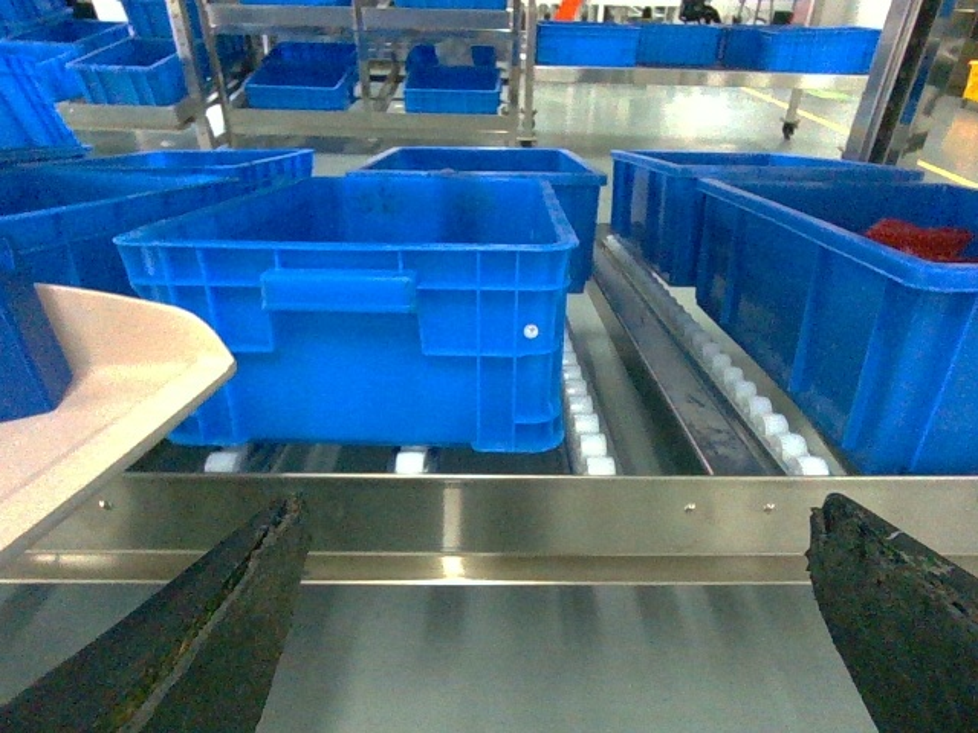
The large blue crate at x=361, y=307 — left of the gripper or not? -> Yes
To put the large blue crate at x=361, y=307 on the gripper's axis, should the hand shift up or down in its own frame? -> Down
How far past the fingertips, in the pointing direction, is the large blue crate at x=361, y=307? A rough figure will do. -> 12 in
